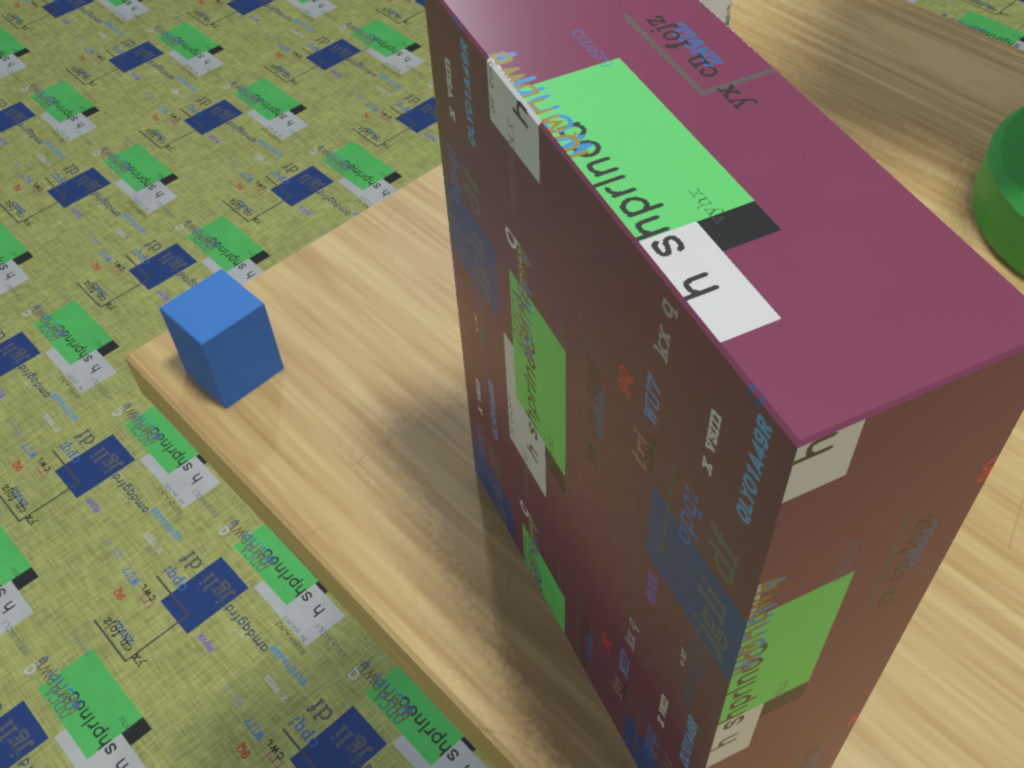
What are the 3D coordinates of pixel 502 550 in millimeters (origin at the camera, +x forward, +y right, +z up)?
(424, -4, -66)

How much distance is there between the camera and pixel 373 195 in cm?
189.0

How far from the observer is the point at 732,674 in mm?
247

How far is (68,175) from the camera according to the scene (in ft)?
6.417

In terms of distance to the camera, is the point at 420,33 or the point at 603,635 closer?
the point at 603,635

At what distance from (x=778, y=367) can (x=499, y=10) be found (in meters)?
0.128

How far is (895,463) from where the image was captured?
0.201 meters

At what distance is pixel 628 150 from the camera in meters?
0.229

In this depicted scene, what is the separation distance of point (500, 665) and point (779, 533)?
213mm

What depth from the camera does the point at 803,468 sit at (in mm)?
185

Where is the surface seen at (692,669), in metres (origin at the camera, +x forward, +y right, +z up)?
(0.273, 0.046, -0.073)

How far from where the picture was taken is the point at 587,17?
0.262 m

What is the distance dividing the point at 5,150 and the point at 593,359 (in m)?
2.047

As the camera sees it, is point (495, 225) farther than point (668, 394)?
Yes

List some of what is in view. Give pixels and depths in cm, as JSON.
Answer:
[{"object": "block", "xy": [223, 337], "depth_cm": 44.8}]

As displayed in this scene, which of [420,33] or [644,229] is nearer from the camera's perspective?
[644,229]

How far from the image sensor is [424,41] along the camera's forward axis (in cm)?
219.0

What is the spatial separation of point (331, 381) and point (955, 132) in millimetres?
361
